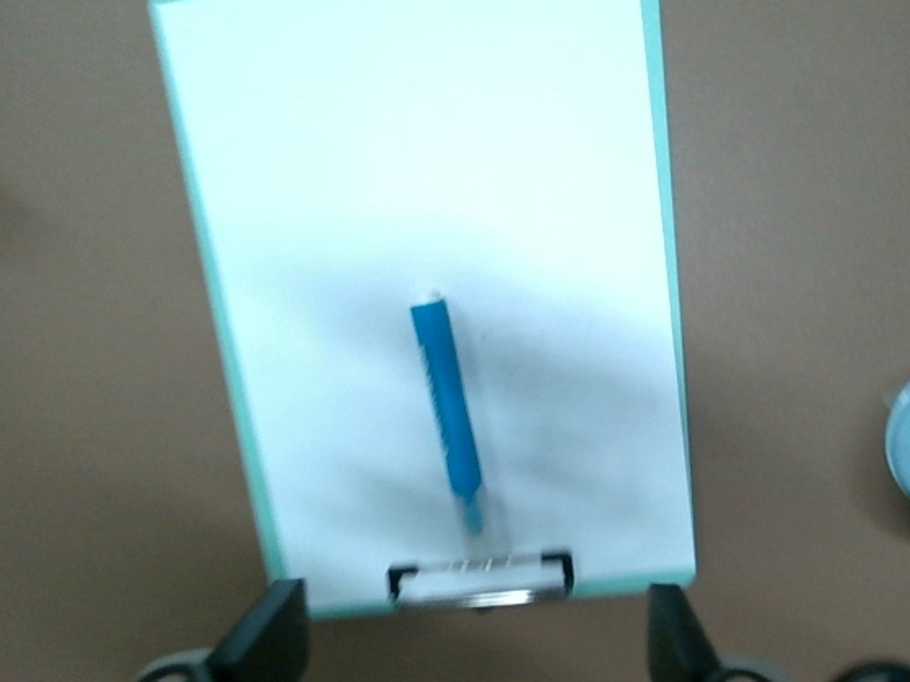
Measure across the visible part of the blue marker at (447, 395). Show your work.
Actual size ≈ 12.0 cm
Edges: (427, 303), (479, 534)
Size in pixels = √((479 − 427)² + (534 − 303)²) = 237 px
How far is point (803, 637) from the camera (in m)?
0.329
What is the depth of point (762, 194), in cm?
28.6
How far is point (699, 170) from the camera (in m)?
0.285
